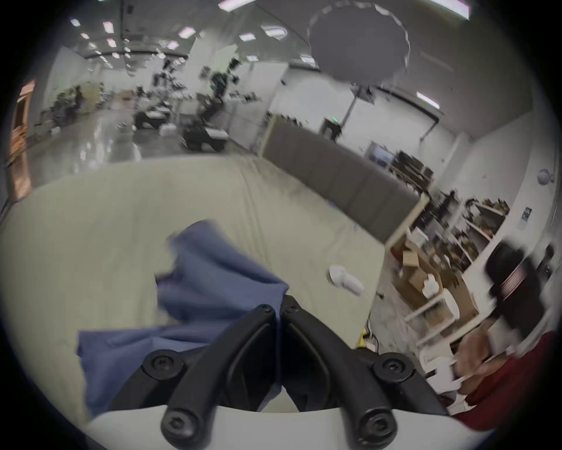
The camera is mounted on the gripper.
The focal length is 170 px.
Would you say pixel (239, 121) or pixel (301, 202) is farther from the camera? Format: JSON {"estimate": "pixel (239, 121)"}
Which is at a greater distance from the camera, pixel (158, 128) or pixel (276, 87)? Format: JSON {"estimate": "pixel (158, 128)"}
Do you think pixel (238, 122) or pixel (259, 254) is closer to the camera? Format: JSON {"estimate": "pixel (259, 254)"}
